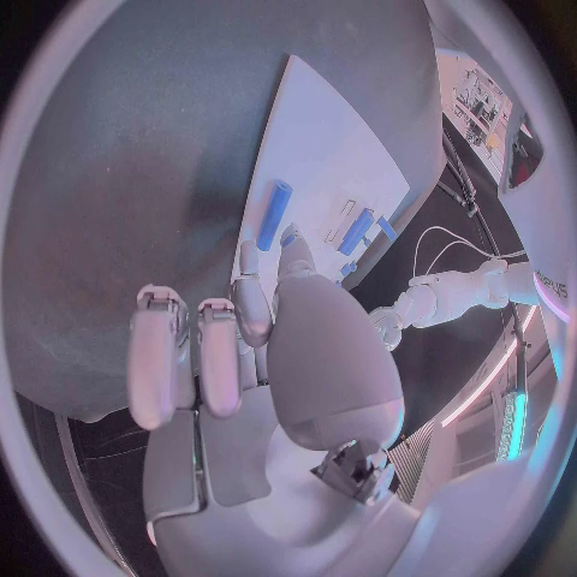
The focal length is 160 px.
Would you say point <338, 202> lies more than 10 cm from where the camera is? Yes
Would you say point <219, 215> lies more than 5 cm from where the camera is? Yes
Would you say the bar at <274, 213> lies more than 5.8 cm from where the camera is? Yes
